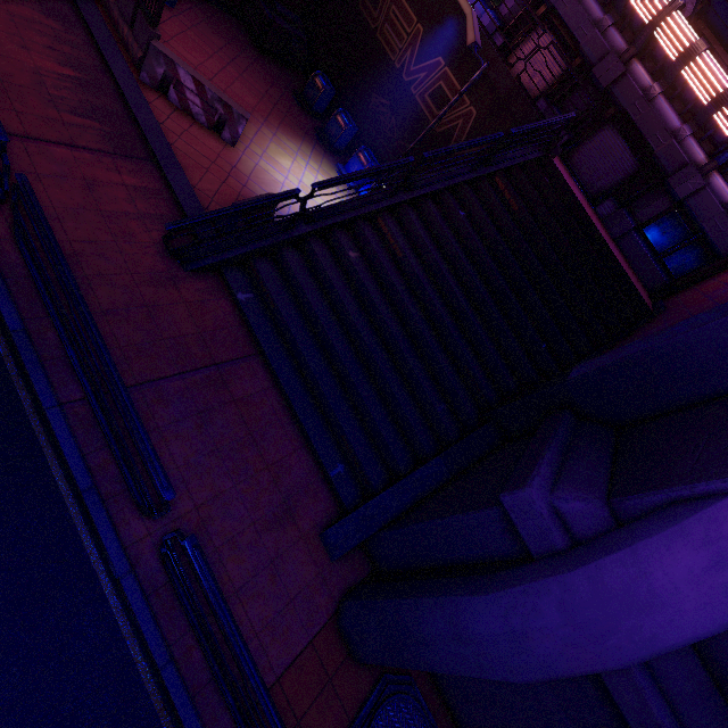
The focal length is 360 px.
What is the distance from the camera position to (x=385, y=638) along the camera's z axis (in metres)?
5.65

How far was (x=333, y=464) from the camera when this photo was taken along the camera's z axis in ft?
25.0

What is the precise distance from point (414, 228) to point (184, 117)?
6645mm

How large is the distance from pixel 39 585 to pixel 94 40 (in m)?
11.4

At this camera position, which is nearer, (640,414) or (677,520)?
(677,520)

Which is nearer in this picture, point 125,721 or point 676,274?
point 125,721

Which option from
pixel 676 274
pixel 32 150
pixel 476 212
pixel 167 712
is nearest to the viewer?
pixel 167 712

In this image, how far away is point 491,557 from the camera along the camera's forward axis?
5.69m

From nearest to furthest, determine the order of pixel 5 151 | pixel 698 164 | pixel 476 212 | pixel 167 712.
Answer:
pixel 167 712
pixel 5 151
pixel 476 212
pixel 698 164

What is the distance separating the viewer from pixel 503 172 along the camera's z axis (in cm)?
1104

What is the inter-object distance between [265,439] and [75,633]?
3544 mm

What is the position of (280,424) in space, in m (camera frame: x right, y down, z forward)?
(-1.69, 1.23, 7.37)

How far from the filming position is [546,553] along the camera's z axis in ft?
15.9

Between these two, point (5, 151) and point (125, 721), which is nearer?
point (125, 721)

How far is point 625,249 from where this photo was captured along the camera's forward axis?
14.4 metres

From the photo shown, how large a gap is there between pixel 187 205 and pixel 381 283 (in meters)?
4.77

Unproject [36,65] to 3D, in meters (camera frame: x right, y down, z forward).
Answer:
(-6.56, -5.99, 7.30)

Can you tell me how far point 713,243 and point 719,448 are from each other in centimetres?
1259

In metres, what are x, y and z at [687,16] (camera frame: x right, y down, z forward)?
(10.61, -11.40, 11.94)

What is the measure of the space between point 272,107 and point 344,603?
14.9 m

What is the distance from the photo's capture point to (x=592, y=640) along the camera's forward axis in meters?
4.02

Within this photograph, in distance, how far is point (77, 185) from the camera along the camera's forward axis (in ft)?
22.2

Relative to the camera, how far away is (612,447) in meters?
6.30
